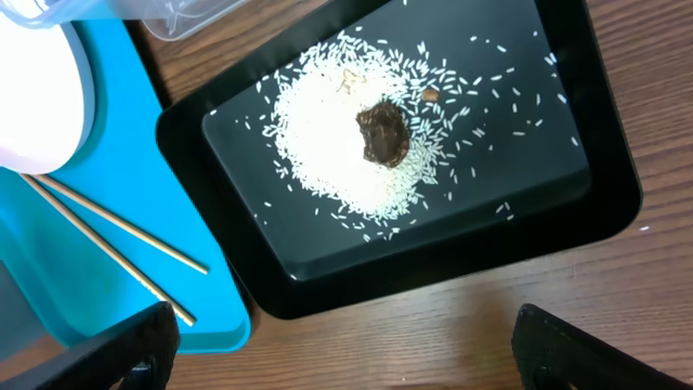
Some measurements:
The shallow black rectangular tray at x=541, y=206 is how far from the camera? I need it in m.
0.242 meters

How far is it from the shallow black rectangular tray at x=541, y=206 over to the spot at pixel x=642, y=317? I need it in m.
0.115 meters

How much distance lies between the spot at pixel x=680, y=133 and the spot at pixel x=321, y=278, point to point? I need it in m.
0.269 meters

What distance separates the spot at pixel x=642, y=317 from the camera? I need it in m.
0.253 meters

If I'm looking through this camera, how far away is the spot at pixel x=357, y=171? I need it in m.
0.265 meters

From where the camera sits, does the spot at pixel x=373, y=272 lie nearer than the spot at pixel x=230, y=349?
yes

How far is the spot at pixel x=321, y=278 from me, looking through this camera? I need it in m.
0.313 meters

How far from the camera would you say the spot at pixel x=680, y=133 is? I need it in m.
0.207 meters

